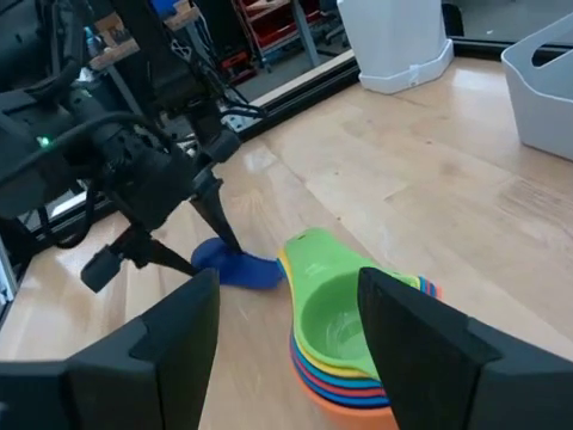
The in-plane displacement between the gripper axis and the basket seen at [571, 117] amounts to 225 millimetres right and 25 millimetres up.
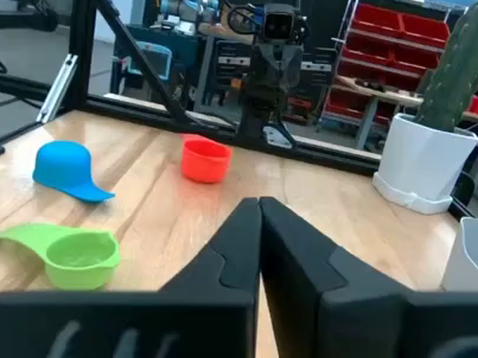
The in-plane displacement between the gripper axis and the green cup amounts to 136 millimetres left and 152 millimetres down.
